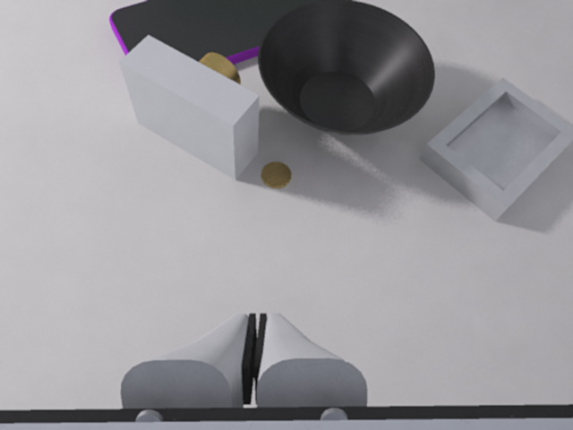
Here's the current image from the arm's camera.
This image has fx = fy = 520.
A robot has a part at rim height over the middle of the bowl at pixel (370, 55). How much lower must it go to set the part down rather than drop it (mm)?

35 millimetres.

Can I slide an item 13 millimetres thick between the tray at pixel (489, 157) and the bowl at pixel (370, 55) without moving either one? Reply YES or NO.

YES.

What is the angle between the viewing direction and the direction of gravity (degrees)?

28°.

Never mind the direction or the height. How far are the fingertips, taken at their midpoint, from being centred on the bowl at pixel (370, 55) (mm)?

191 millimetres.

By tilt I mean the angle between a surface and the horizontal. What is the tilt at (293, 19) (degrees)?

58°.

